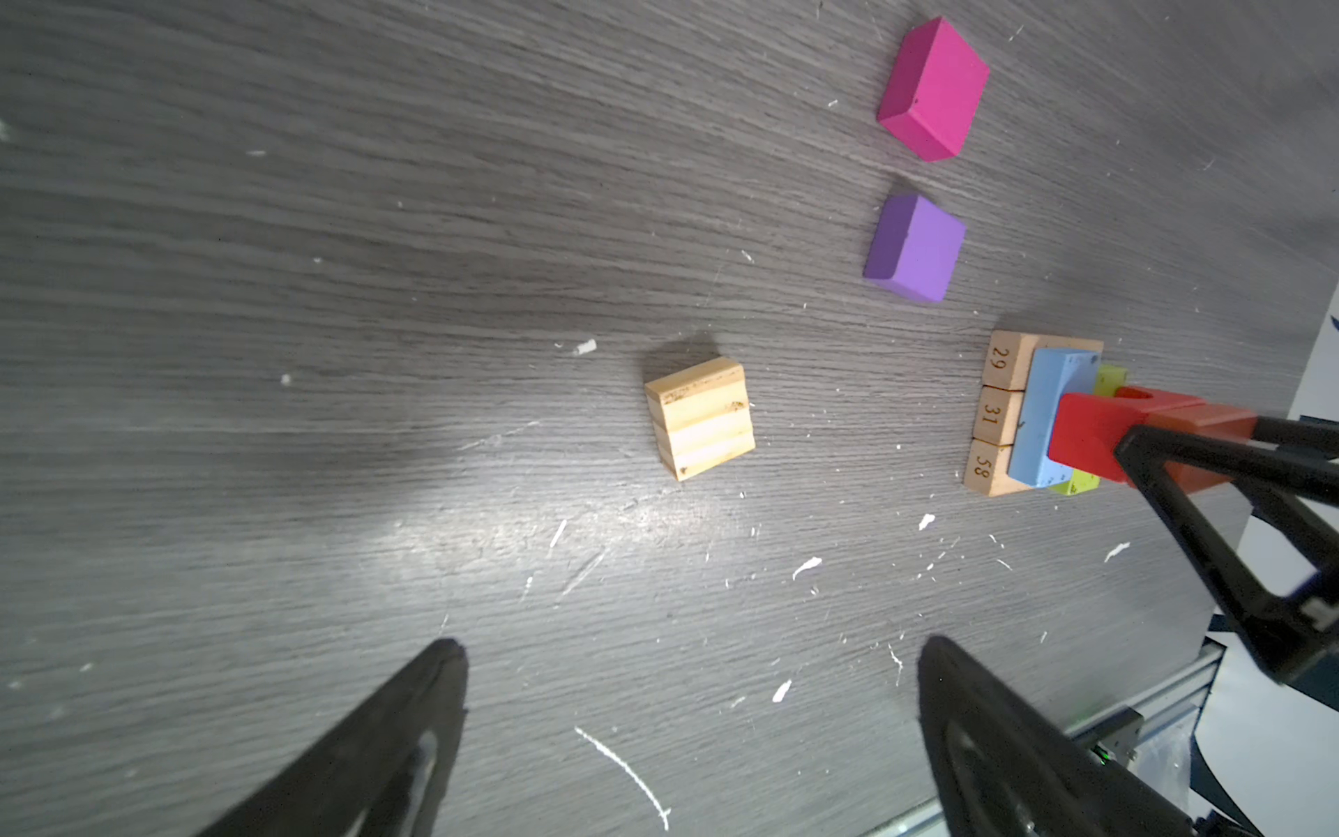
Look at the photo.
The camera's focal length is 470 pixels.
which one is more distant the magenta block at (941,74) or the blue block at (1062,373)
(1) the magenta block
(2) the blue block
2
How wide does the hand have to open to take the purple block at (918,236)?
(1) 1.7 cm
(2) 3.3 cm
2
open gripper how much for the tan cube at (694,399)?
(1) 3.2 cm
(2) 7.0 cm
1
